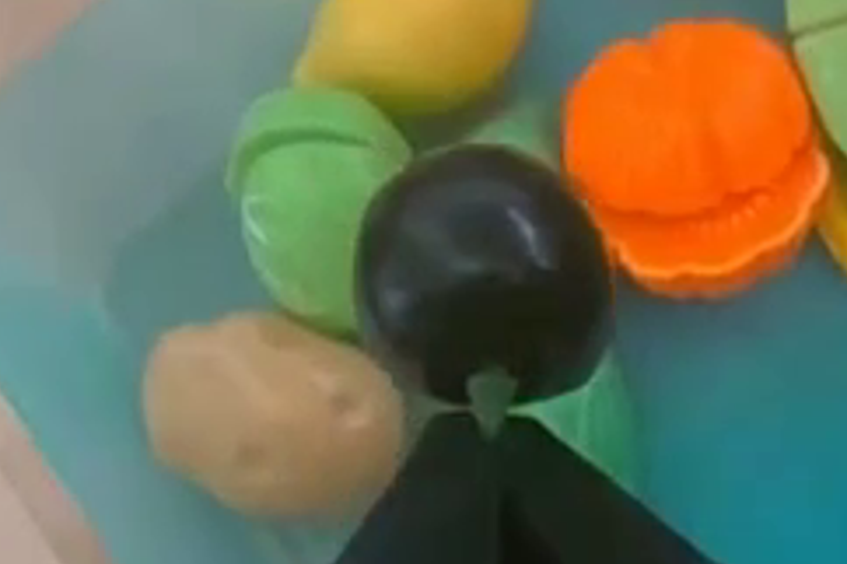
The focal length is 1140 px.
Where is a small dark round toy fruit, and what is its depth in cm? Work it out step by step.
Pixel: (481, 274)
Edge pixels: (358, 274), (607, 274)
Apparent size = 607 - 358 = 249 px
True size ~ 2.6 cm
Depth = focal length * true size / apparent size = 1140 * 2.6 / 249 = 11.9 cm
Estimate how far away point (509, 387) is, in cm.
11.3
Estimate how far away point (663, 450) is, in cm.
24.9
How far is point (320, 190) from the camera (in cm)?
23.6
